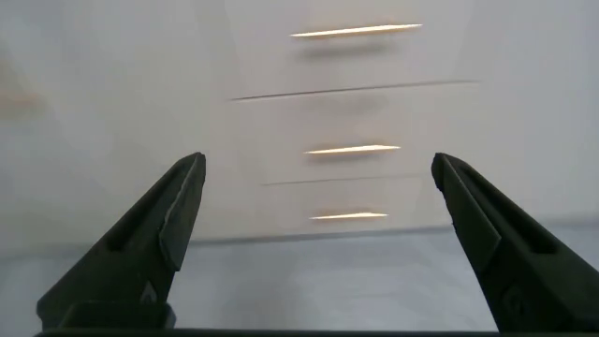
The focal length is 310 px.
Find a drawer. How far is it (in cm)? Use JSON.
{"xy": [290, 65], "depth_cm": 49.6}
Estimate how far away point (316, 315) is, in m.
0.76
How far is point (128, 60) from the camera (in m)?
0.48
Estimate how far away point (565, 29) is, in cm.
47.1
